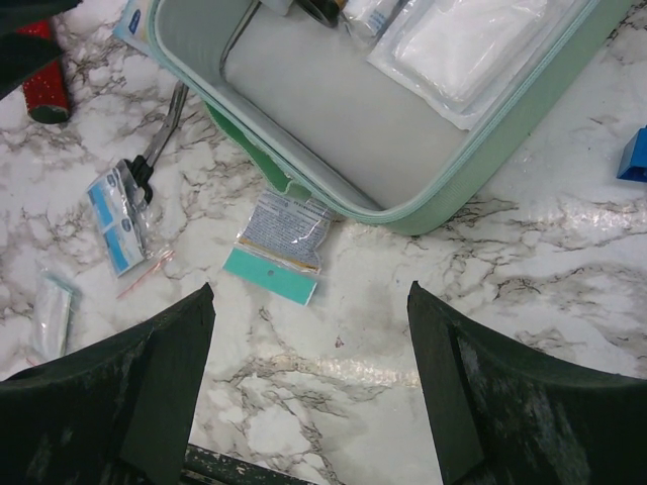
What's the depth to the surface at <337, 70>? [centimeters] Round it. around 30 cm
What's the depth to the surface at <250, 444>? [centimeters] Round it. around 33 cm
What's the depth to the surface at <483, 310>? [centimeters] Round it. around 25 cm
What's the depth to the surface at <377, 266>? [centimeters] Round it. around 29 cm
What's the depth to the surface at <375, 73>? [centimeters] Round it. around 29 cm
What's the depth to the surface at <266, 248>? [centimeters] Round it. around 31 cm
